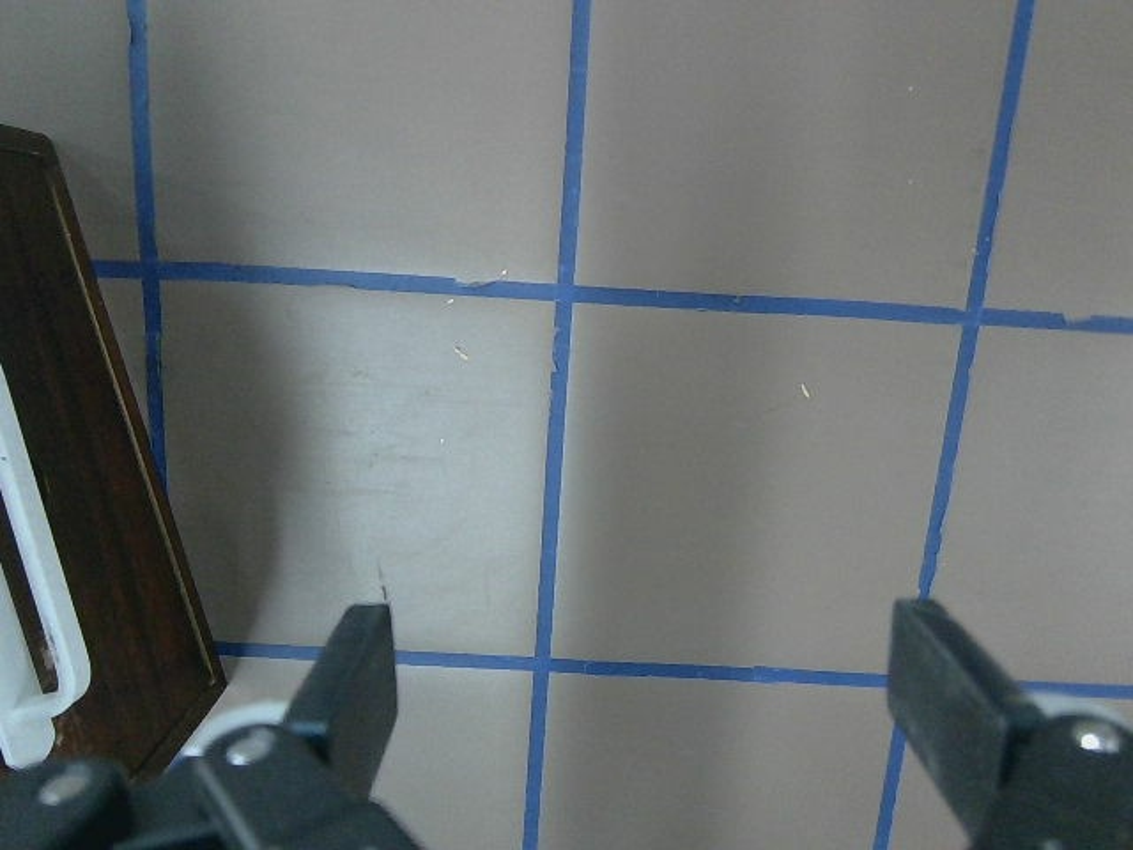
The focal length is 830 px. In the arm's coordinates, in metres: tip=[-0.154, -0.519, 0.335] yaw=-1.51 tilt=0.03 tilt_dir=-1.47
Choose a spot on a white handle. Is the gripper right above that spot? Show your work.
White handle: at (29, 709)
Spot straight below the gripper: (598, 371)
Gap right in the image ≈ -0.243 m
Gap up in the image ≈ -0.111 m
Image right, in the arm's axes = (cos(yaw), sin(yaw)) = (cos(-1.51), sin(-1.51)) = (0.061, -0.998)
Image up, in the arm's axes = (-sin(yaw), cos(yaw)) = (0.998, 0.061)
Move = gap right × image right + gap up × image up = -0.243 × (0.061, -0.998) + (-0.111) × (0.998, 0.061) = (-0.126, 0.236) m
Target = tip + move = (-0.154, -0.519) + (-0.126, 0.236) = (-0.280, -0.283) m
Distance to move = √((-0.126)² + 0.236²) = 0.268 m
Lined up (within 0.02 m)? 0.268 ≥ 0.02, so no
